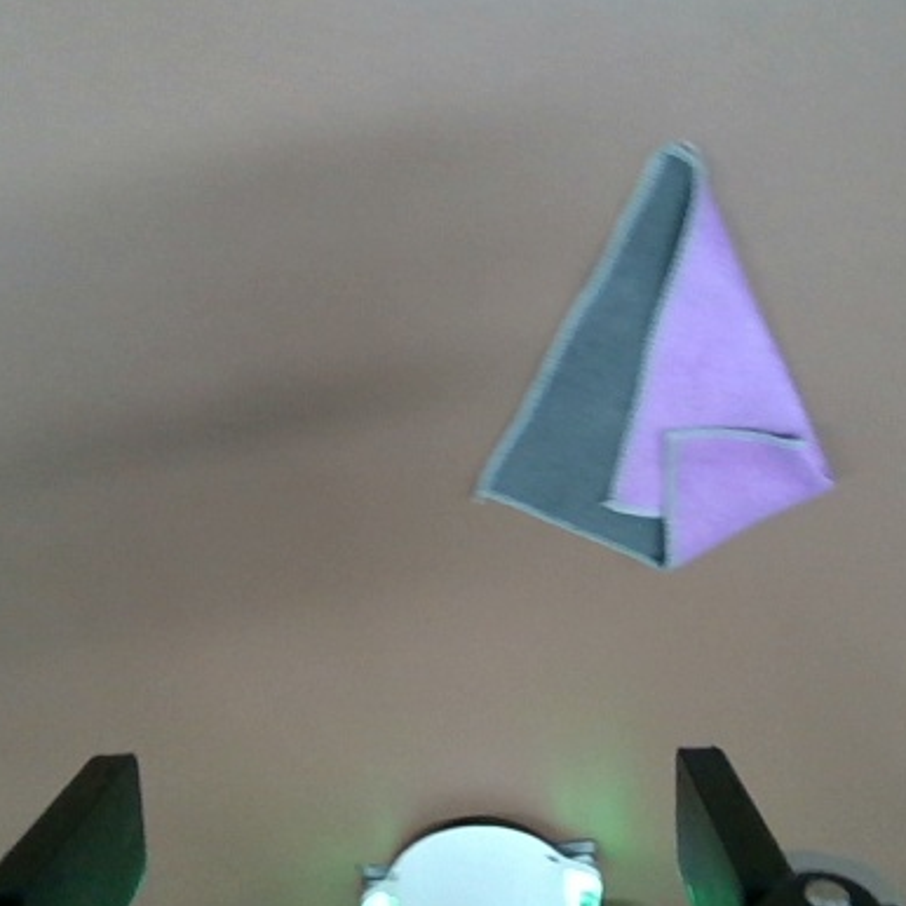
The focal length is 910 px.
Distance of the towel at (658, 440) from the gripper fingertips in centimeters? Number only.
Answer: 42.2
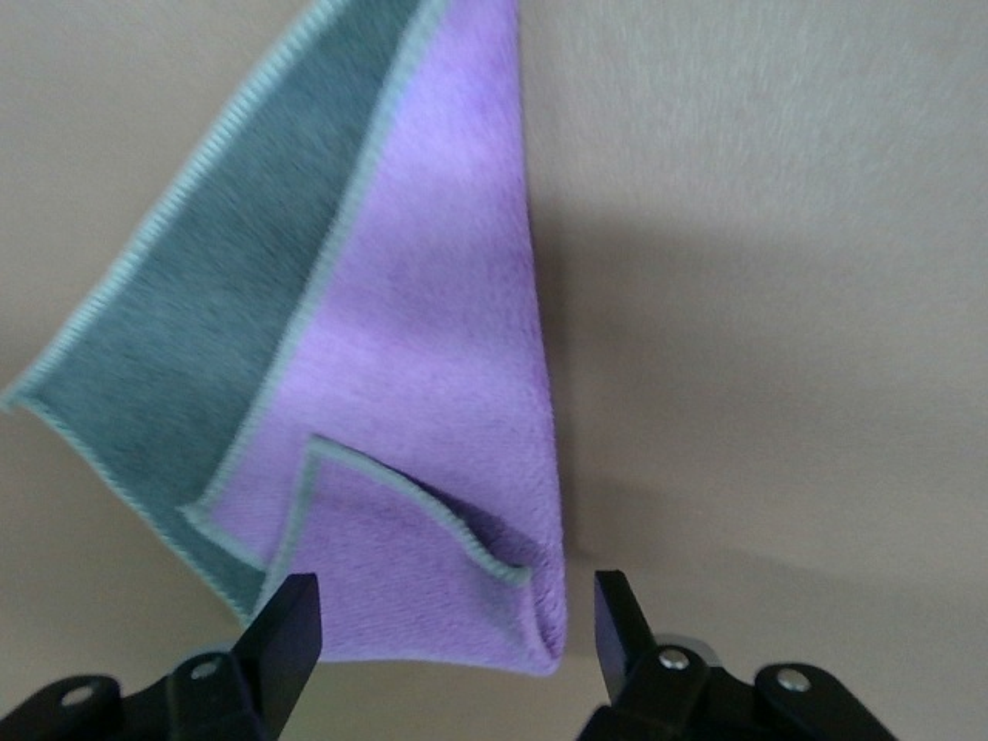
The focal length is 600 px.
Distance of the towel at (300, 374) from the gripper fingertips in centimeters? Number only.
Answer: 8.8
